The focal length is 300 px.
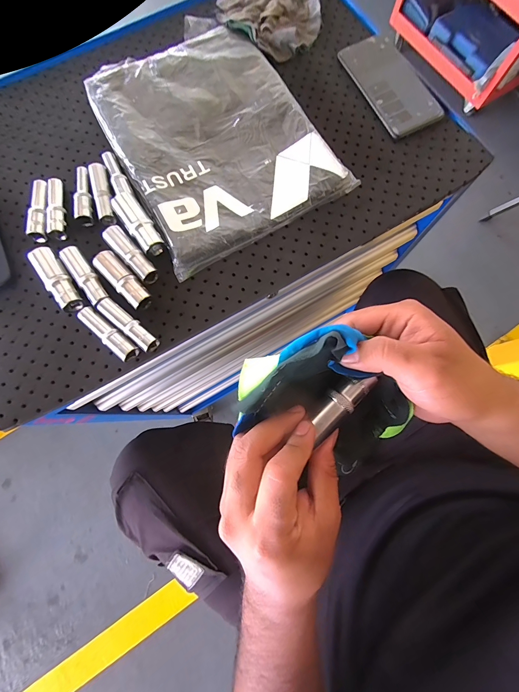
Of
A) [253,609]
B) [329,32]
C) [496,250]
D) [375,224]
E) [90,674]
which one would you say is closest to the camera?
[253,609]

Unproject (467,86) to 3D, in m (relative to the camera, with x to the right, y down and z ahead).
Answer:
(1.024, -1.278, 1.482)

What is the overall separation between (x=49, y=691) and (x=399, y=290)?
5.625ft

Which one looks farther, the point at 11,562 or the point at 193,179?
the point at 11,562

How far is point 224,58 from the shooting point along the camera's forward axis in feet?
1.34

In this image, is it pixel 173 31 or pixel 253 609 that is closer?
pixel 253 609

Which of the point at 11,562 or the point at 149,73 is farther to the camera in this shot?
the point at 11,562

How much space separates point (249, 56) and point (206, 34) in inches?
3.20

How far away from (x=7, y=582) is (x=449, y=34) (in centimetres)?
308.4

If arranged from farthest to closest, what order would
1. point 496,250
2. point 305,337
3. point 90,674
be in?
point 496,250, point 90,674, point 305,337

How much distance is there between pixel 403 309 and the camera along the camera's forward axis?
0.21m

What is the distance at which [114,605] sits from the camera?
45.05 inches

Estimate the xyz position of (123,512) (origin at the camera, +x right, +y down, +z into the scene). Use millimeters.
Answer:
(-181, 221, 399)

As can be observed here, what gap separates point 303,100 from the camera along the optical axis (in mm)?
423

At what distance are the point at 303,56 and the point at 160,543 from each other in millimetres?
701

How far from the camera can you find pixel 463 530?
259 millimetres

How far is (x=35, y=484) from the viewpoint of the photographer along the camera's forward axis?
123.1cm

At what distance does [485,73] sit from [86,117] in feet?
6.20

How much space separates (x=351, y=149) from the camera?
403 millimetres

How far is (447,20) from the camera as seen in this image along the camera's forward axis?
145.3cm

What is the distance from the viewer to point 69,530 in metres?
1.17

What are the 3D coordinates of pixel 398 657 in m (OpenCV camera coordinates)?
(0.097, 0.217, 0.210)

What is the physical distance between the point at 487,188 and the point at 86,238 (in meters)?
1.76
